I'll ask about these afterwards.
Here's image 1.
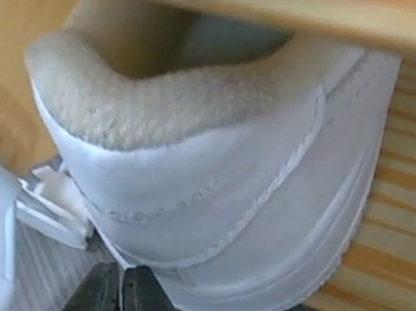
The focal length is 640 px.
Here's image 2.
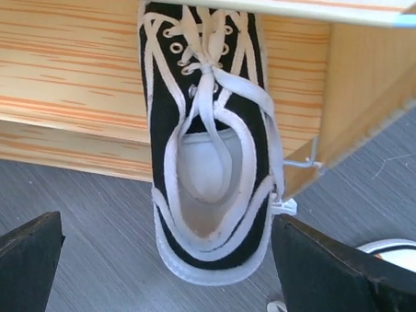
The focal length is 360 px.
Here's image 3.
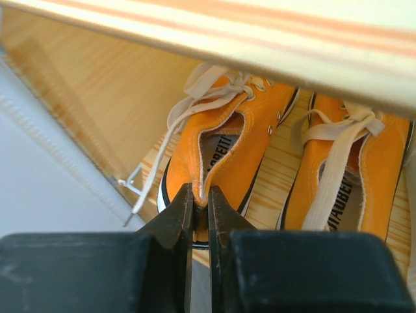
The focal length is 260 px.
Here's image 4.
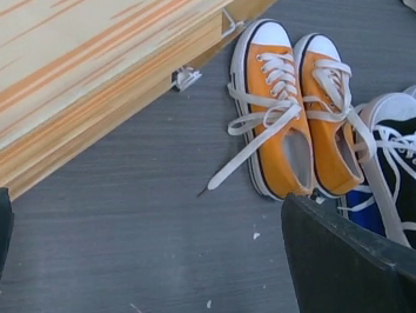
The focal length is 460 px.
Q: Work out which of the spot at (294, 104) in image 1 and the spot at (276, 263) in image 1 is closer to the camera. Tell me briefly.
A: the spot at (294, 104) in image 1
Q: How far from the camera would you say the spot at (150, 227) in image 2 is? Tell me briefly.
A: It's about 408 millimeters away.
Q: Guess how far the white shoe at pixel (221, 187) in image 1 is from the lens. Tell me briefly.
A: Estimated at 111 millimeters.
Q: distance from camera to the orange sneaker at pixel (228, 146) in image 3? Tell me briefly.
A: It's 158 millimeters away.
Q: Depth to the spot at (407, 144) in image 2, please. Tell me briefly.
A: Roughly 447 millimeters.
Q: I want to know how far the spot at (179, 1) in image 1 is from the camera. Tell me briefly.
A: About 73 millimeters from the camera.
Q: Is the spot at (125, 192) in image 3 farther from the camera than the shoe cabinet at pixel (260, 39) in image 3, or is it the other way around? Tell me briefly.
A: The spot at (125, 192) in image 3, I'd say.
